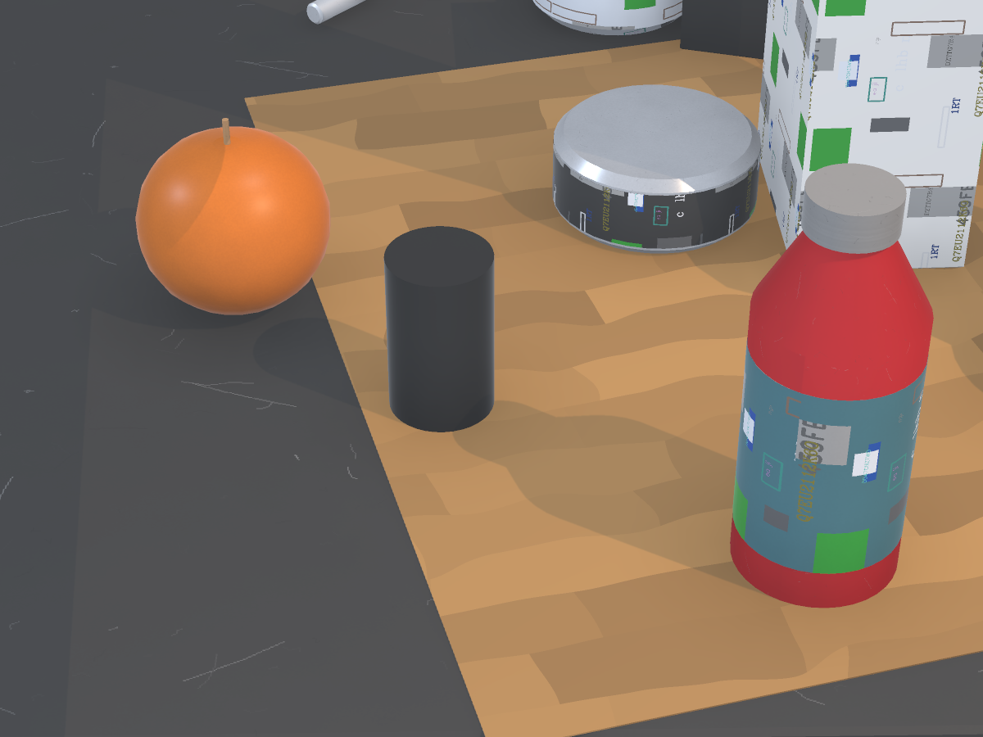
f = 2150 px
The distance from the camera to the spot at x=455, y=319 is 747 mm.
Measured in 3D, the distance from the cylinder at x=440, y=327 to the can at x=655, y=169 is 150 mm.
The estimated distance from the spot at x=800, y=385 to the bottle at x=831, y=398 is 10 mm.
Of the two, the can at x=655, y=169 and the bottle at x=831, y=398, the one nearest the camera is the bottle.
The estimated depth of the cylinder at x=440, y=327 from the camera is 748 mm.
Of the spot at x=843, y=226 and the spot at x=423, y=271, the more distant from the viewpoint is the spot at x=423, y=271.
